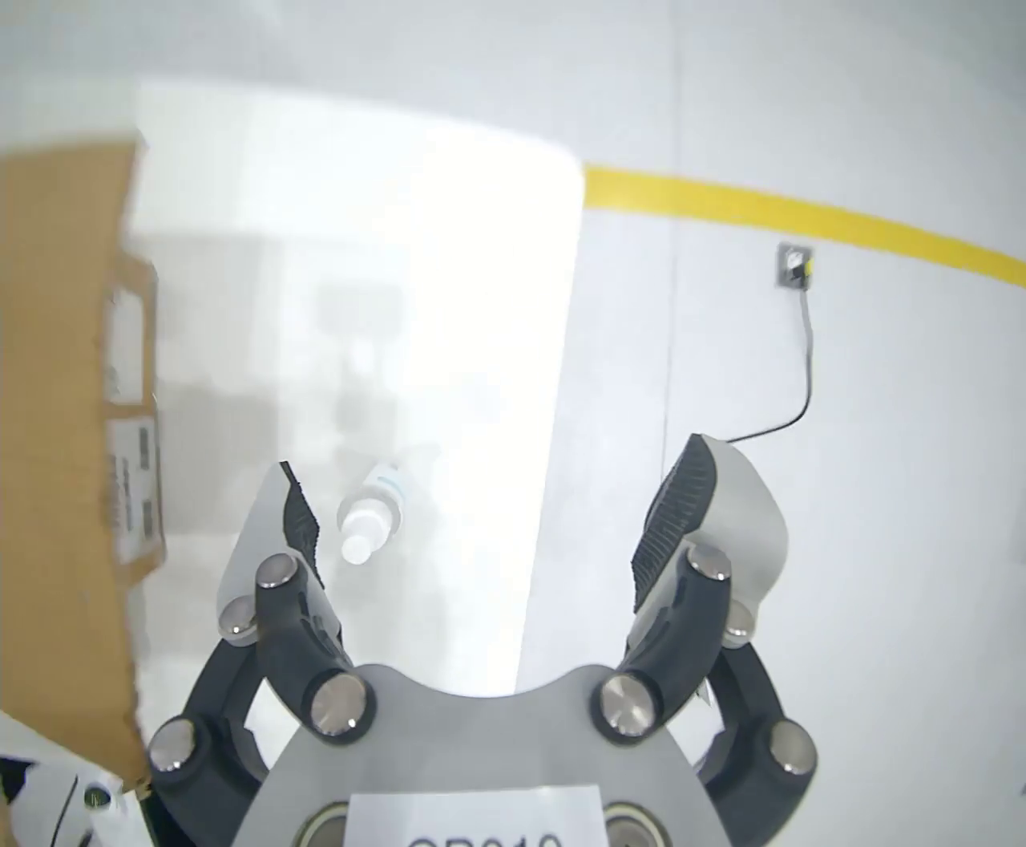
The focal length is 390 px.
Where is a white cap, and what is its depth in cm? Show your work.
Location: (365, 528)
Opposite edges: (344, 518), (383, 543)
Size in the image = sqrt((383 - 344)**2 + (543 - 518)**2) = 46 px
Actual size ~ 2.5 cm
Distance = focal length * actual size / size in the image = 390 * 2.5 / 46 = 21.2 cm
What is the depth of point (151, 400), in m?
0.279
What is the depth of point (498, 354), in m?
0.324
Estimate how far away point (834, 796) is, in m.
1.242
